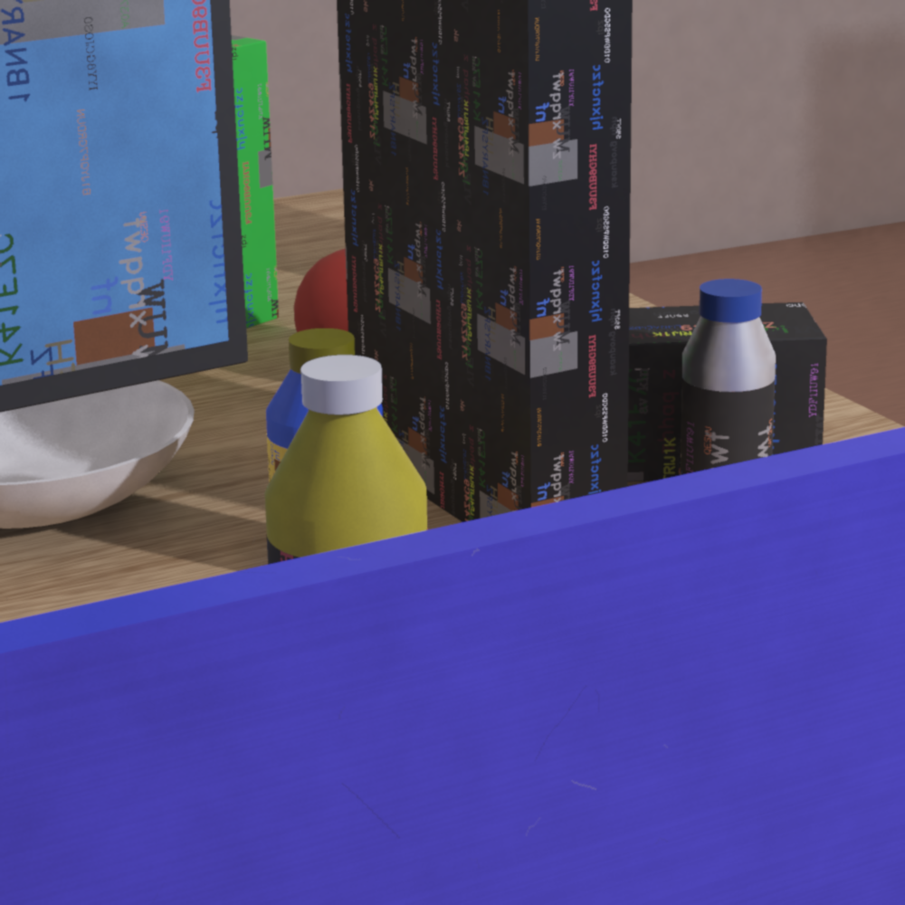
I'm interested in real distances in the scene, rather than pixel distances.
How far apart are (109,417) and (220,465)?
66 mm

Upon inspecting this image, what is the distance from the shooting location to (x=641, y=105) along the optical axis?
4464mm

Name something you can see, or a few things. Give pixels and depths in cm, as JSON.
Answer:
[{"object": "bottle", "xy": [727, 380], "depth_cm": 113.0}]

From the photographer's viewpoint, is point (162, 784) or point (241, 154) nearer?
point (162, 784)

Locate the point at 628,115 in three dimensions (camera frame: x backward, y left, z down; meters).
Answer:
(-1.050, -0.079, -0.151)

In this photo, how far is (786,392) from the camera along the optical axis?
1.19 metres

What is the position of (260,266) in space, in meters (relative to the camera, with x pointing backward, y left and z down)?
(-1.449, 0.119, -0.115)

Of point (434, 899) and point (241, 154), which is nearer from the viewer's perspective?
point (434, 899)

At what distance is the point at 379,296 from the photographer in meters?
1.19

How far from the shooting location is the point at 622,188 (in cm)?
106.1

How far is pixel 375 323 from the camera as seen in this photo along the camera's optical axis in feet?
3.93

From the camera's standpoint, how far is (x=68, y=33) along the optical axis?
91.5 cm

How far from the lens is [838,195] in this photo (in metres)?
4.72

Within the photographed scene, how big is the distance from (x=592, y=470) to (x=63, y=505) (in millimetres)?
253

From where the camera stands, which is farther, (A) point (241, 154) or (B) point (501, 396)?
(A) point (241, 154)

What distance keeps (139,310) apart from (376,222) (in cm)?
23.4

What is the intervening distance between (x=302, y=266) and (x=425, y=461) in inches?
16.94

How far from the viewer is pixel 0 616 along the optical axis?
106.3cm
